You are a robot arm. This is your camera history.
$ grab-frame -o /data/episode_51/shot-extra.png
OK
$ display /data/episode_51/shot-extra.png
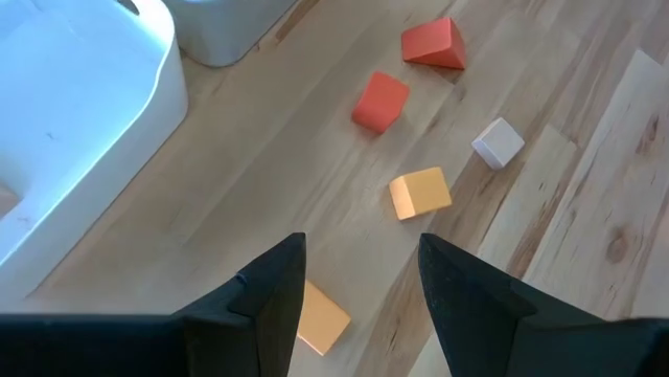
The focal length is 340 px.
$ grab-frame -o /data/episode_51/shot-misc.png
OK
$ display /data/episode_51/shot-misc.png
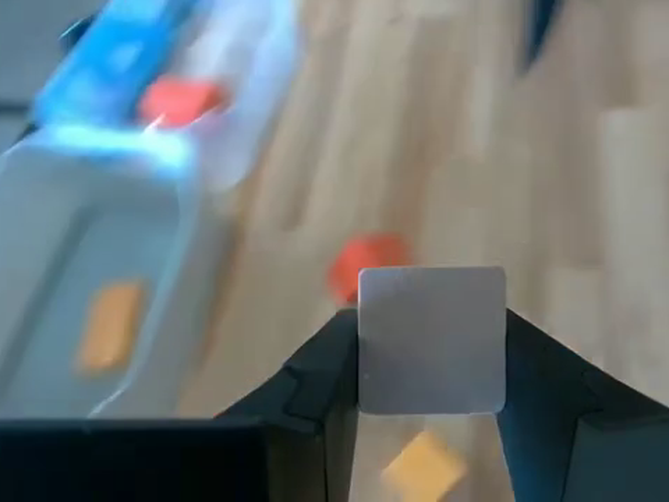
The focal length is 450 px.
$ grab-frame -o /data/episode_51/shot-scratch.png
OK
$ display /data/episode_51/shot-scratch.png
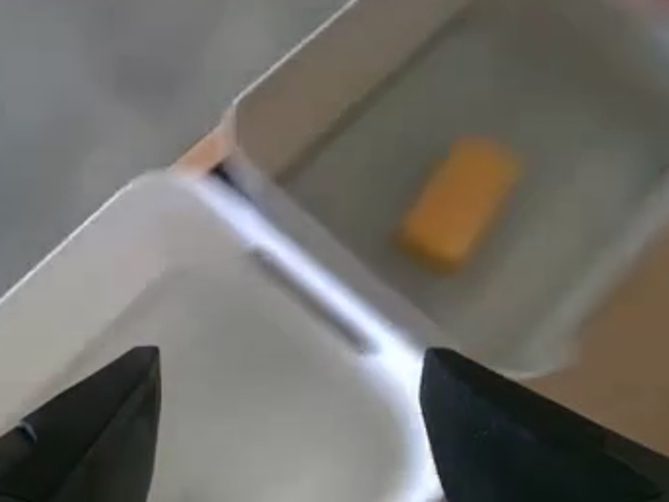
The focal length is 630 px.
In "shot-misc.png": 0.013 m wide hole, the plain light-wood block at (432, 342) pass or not nope
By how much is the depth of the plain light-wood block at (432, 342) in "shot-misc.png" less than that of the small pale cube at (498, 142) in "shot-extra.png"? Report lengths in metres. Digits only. 0.187
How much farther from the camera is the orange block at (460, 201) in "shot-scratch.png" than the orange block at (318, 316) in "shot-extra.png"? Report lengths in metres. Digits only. 0.060
